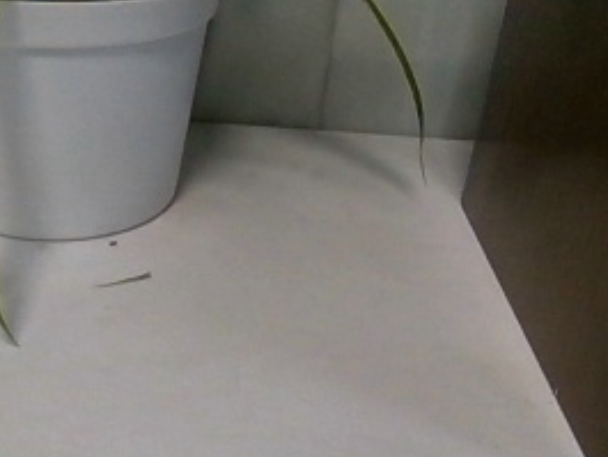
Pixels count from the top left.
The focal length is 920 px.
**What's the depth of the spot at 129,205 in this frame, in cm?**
50.4

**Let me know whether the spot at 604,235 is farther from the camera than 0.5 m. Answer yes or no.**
no

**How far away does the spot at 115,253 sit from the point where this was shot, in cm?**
48.7

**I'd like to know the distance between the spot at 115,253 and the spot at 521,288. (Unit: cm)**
21.2

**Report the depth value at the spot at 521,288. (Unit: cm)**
47.6

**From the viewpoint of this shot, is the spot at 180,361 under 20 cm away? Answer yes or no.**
no

